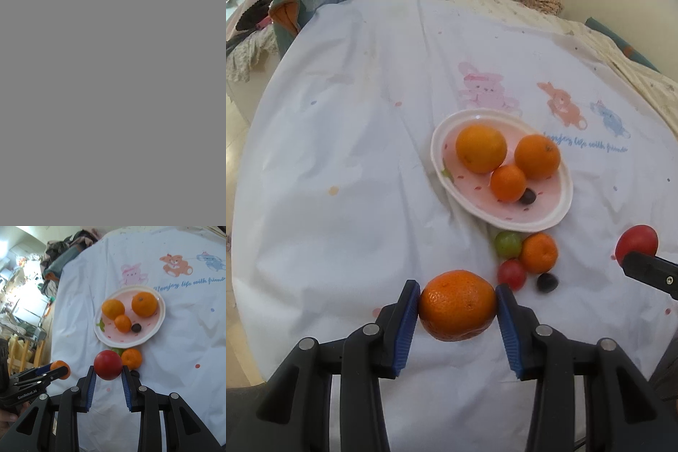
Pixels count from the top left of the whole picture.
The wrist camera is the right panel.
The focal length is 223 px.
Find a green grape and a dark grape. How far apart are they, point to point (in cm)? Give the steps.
Green grape: at (507, 244), depth ≈ 22.5 cm
Dark grape: at (546, 283), depth ≈ 22.7 cm
Gap across the image ≈ 6.4 cm
Depth gap = 22.7 − 22.5 = 0.2 cm
Straight-line distance = √(gap across the image² + depth gap²) = √(6.4² + 0.2²) = 6.4 cm
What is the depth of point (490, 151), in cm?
23.0
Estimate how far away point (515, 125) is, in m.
0.305
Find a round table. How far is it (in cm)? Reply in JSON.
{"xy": [318, 216], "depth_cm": 18.5}
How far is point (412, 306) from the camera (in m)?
0.099
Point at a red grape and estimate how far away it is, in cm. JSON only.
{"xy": [512, 275], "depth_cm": 21.5}
